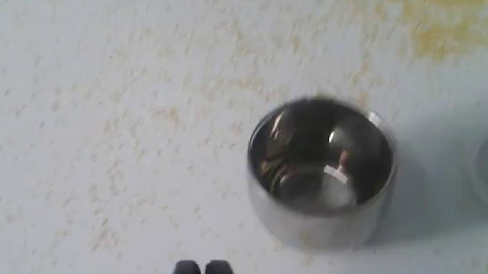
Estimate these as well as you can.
* **the small shiny steel cup near 322,162_width:** 64 millimetres
* **depth at the small shiny steel cup near 322,162:** 257 millimetres
